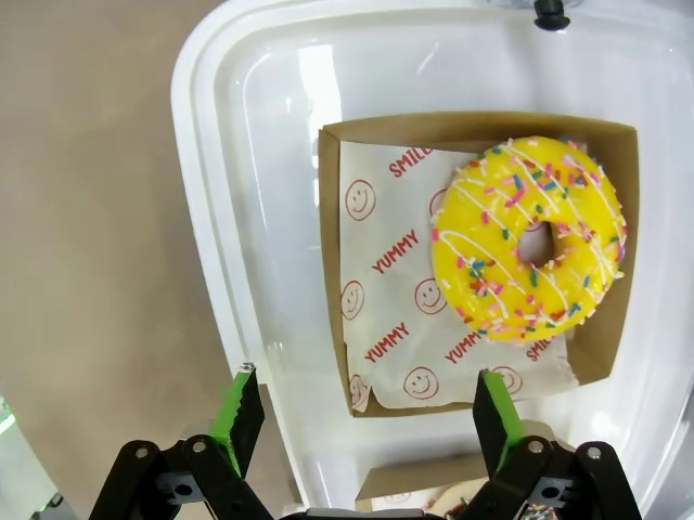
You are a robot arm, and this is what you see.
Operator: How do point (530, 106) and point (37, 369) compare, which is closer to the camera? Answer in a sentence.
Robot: Out of point (530, 106) and point (37, 369), closest to the camera is point (530, 106).
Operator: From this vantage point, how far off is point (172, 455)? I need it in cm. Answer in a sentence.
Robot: The camera sees point (172, 455) at a depth of 9.5 cm.
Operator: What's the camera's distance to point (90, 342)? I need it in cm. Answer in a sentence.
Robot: The camera depth at point (90, 342) is 21.2 cm.
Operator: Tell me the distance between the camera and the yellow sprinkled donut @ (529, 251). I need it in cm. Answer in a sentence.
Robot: The yellow sprinkled donut @ (529, 251) lies at roughly 17.0 cm from the camera.
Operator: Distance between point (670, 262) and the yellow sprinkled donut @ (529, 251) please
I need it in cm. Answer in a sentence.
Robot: Point (670, 262) and the yellow sprinkled donut @ (529, 251) sit about 11.5 cm from each other.
